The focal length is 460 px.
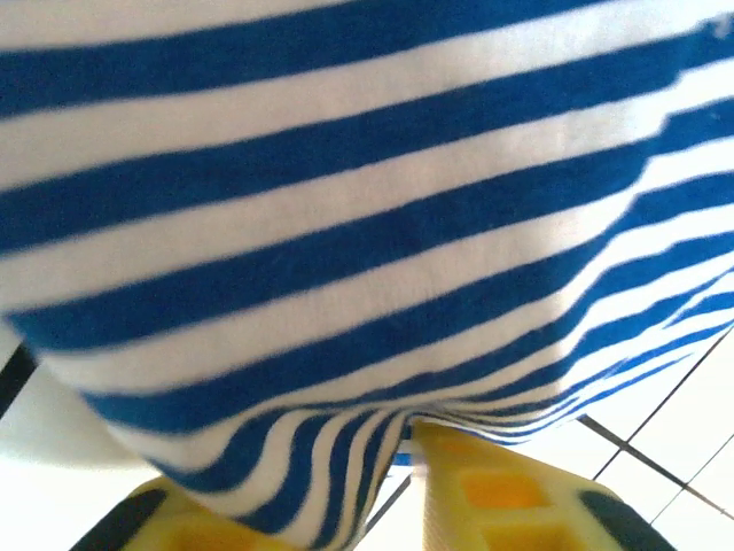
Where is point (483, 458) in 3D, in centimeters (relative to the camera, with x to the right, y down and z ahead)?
(1.9, 2.9, 7.4)

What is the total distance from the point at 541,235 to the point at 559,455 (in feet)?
0.395

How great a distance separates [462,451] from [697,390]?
0.564 ft

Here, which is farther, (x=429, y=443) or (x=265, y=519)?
(x=429, y=443)

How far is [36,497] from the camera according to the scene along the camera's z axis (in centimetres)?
8.3

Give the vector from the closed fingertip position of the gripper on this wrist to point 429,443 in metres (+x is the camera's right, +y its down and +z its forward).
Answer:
(0.010, -0.005, -0.013)

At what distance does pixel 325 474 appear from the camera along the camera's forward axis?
6.9 centimetres

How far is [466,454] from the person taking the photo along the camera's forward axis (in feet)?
0.248

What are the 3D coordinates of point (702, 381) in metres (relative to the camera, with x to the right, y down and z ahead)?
(0.143, 0.044, 0.190)

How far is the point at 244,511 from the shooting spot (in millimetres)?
59

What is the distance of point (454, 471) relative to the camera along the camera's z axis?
0.234 feet

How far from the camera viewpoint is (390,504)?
13.2 centimetres

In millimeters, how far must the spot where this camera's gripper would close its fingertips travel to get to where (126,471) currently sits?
49

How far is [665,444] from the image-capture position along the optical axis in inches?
8.02

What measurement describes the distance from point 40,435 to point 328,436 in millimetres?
51

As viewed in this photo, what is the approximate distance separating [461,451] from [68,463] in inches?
2.82

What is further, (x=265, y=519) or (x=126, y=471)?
(x=126, y=471)

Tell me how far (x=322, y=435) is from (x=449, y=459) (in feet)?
0.069

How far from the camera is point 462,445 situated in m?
0.078

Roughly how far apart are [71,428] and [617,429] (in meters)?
0.181

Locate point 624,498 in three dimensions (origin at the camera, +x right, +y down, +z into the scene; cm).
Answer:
(12.3, 10.4, 21.2)

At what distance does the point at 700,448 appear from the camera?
22.6 cm
